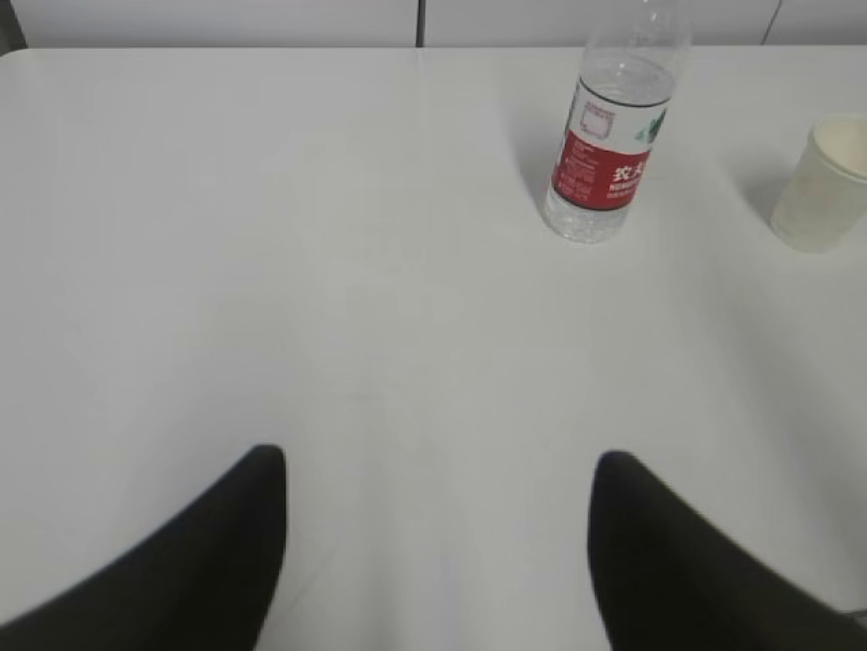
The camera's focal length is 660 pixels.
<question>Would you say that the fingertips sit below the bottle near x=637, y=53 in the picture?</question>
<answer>Yes.</answer>
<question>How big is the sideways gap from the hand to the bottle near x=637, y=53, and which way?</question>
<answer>For the fingers to line up with the bottle near x=637, y=53, the hand should shift 4.5 in to the right.</answer>
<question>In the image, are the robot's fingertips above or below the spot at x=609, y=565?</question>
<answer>The robot's fingertips appear above the spot at x=609, y=565 in the image.</answer>
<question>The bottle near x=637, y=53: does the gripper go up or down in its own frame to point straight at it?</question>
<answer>To aim directly at the bottle near x=637, y=53, the end effector must shift, in its own frame, up.</answer>
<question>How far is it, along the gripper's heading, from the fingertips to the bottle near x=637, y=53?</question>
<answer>Along the tool axis, the bottle near x=637, y=53 sits beyond the tool tip by 12.6 in.</answer>
